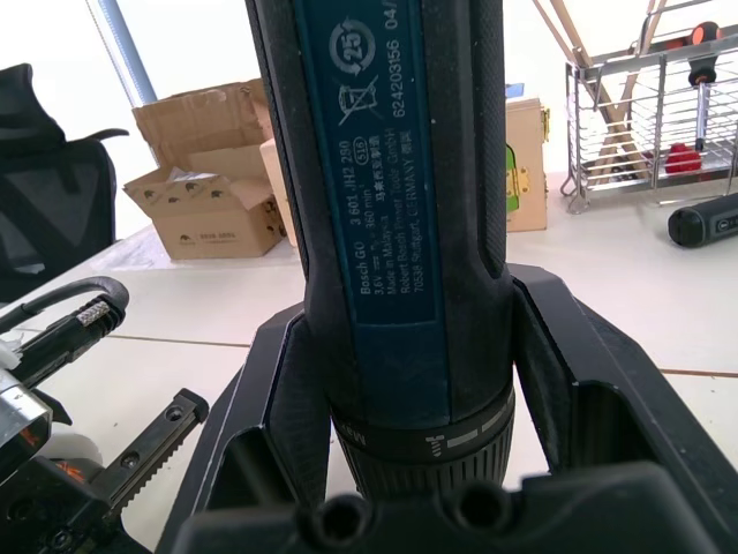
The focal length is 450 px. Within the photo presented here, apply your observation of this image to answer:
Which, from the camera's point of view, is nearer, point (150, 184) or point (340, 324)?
point (340, 324)

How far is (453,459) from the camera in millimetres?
82

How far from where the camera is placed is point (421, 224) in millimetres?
65

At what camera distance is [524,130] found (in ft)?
1.33

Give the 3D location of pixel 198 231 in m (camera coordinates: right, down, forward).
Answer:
(-0.213, -0.056, 0.556)

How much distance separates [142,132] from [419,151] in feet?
2.33

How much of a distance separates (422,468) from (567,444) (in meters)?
0.03

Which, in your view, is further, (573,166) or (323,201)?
(573,166)

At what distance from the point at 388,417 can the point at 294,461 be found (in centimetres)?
1.8

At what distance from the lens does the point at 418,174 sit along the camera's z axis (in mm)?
63

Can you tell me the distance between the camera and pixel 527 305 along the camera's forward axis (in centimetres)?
7.5

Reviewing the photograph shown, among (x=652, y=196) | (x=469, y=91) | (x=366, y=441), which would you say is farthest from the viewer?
(x=652, y=196)

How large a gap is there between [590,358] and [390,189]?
36mm

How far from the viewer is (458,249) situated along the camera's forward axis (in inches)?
2.64

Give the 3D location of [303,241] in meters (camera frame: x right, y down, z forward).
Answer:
(-0.011, -0.006, 0.072)

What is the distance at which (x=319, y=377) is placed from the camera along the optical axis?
8.6cm

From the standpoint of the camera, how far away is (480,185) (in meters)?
0.07

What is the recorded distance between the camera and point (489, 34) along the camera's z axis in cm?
6.1

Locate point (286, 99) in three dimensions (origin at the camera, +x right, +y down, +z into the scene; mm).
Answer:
(-12, -25, 64)

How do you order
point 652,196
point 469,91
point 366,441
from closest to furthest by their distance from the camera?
1. point 469,91
2. point 366,441
3. point 652,196

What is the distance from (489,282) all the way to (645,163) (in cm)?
46.1

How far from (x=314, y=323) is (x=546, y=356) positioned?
0.124 feet

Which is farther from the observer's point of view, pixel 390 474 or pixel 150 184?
pixel 150 184
